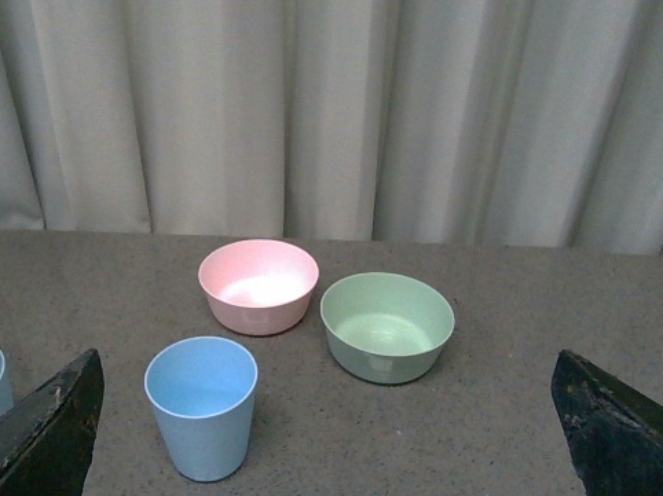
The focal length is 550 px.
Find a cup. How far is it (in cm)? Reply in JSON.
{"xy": [202, 379], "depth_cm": 41.8}
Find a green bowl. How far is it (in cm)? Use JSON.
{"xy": [388, 323], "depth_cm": 54.5}
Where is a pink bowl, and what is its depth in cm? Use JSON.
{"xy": [257, 282], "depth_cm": 60.7}
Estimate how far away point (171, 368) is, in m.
0.397
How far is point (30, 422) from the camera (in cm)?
7.7
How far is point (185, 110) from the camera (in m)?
0.628
